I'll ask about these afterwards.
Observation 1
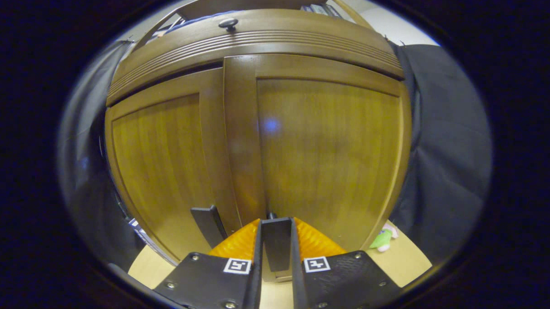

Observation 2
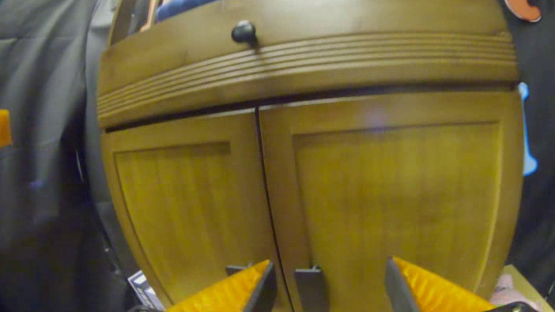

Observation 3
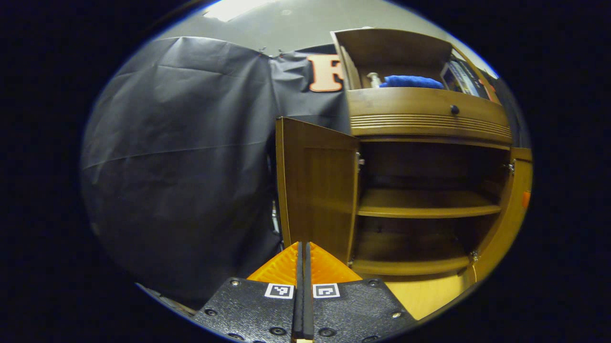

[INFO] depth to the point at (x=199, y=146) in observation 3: 0.401 meters
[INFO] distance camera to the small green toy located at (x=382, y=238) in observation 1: 0.310 meters
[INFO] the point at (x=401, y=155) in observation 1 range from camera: 0.166 meters
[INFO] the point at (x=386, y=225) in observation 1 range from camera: 0.358 meters
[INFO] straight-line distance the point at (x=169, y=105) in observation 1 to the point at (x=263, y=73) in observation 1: 0.106 meters
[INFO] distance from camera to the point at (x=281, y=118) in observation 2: 0.222 meters
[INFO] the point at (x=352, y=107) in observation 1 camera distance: 0.132 meters
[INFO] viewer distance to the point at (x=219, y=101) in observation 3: 0.446 meters
